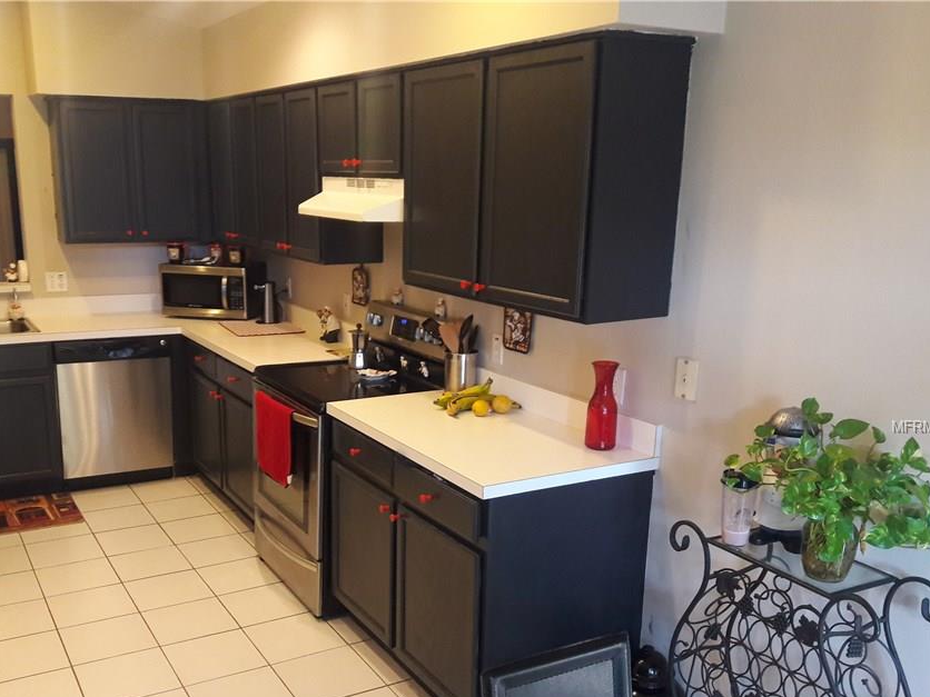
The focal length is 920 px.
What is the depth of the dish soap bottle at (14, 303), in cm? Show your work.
Endpoints: (12, 285), (16, 320)
True size ≈ 19.7 cm
Size in the image = √((16 − 12)² + (320 − 285)²) = 35 px
Depth = focal length × true size ÷ size in the image = 920 × 19.7 ÷ 35 = 517.8 cm
